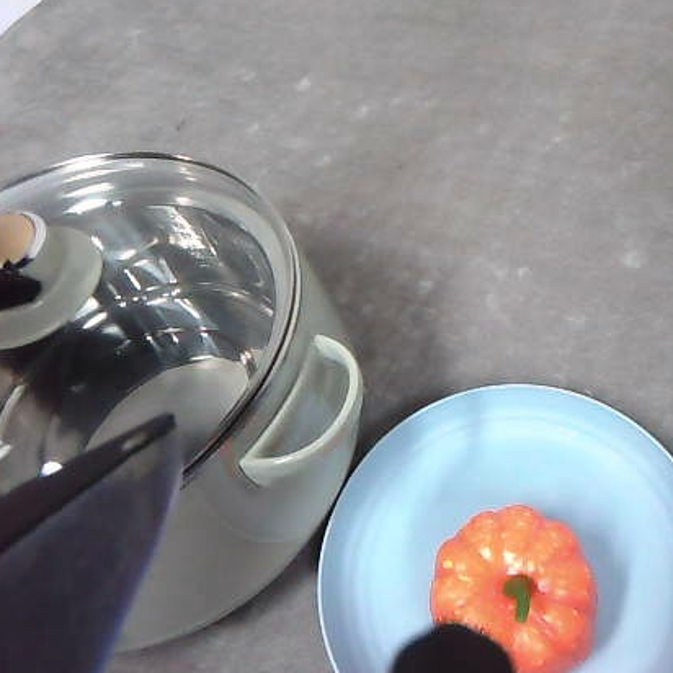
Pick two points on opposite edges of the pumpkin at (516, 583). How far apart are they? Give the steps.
Physical size: about 7.5 cm
Edge pixels: (451, 536), (591, 638)
Size in pixels = sqrt((591 - 451)^2 + (638 - 536)^2) = 173 px
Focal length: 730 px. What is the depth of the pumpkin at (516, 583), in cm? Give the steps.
Depth = focal length * physical size / size in pixels = 730 * 7.5 / 173 = 31.6 cm
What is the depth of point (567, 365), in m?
0.459
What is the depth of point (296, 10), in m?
0.778
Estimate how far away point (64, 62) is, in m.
0.787
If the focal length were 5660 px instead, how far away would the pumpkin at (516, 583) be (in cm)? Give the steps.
Depth = focal length * physical size / size in pixels = 5660 * 7.5 / 173 = 245.4 cm
